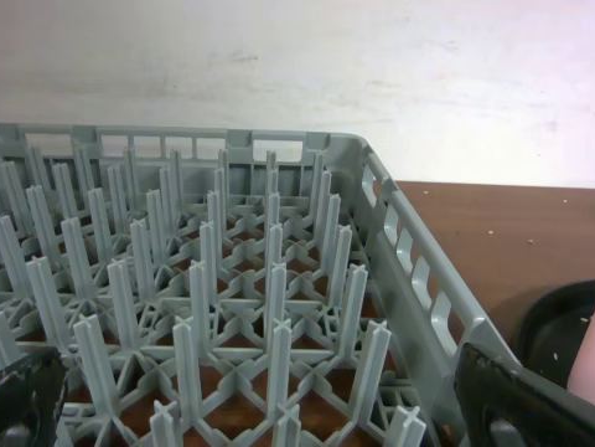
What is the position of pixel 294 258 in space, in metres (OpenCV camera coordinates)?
(-0.004, 0.037, 0.420)

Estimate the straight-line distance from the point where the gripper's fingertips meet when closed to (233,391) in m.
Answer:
0.203

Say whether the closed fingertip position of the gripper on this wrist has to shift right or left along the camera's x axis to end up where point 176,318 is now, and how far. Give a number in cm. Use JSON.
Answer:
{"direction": "left", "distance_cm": 8.7}

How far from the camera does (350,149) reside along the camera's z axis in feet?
1.641

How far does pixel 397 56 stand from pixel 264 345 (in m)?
0.437

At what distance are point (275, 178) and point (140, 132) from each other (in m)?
0.174

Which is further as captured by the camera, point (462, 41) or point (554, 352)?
point (462, 41)

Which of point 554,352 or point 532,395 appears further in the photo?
point 554,352

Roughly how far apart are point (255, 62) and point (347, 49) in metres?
0.125

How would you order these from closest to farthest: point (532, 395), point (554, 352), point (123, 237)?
point (532, 395) < point (554, 352) < point (123, 237)

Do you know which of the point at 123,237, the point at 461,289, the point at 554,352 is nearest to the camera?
the point at 461,289

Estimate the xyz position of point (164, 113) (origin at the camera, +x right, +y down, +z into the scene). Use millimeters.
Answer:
(-196, -161, 574)

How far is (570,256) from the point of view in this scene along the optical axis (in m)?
0.483

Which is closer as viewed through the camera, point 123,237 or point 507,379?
point 507,379

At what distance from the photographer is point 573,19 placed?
21.55 inches

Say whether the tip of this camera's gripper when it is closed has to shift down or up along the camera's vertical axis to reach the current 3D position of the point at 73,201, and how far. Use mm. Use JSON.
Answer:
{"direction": "up", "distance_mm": 57}

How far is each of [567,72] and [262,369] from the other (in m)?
0.581

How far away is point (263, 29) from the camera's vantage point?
528mm

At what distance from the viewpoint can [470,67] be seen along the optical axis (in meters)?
0.570

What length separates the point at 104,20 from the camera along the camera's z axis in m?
0.509

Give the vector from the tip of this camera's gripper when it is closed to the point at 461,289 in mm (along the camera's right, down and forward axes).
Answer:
(105, 5, 150)

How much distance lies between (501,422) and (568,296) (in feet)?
1.203

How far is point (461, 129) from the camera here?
612 mm

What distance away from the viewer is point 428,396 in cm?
26.7

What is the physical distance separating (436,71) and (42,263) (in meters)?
0.534

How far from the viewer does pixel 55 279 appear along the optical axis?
1.115 feet

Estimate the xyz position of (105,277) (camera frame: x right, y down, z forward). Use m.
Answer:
(-0.180, 0.050, 0.362)
